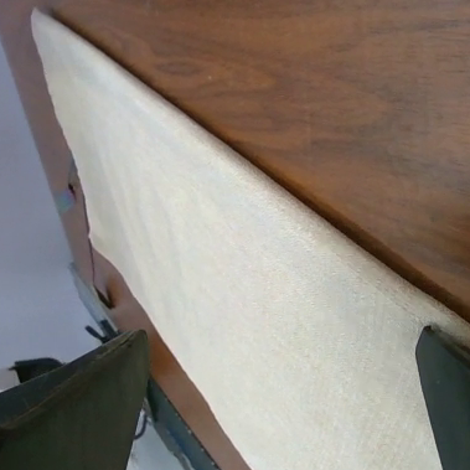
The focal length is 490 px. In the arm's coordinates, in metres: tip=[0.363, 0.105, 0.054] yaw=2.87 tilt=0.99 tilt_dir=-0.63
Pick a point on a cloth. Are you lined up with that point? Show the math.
Cloth: pixel (292, 329)
Going straight down, the gripper lands at: (380, 294)
Error right in the picture ~ -0.055 m
Error up in the picture ~ -0.053 m
Picture right, in the arm's axes = (cos(yaw), sin(yaw)) = (cos(2.87), sin(2.87)) = (-0.963, 0.268)
Picture up, in the arm's axes = (-sin(yaw), cos(yaw)) = (-0.268, -0.963)
Move = error right * picture right + error up * picture up = -0.055 * (-0.963, 0.268) + (-0.053) * (-0.268, -0.963) = (0.067, 0.036) m
Target = tip + move = (0.363, 0.105) + (0.067, 0.036) = (0.430, 0.141) m
Distance to move = sqrt(0.067**2 + 0.036**2) = 0.076 m
Lined up (within 0.02 m)? 0.076 >= 0.02, so no
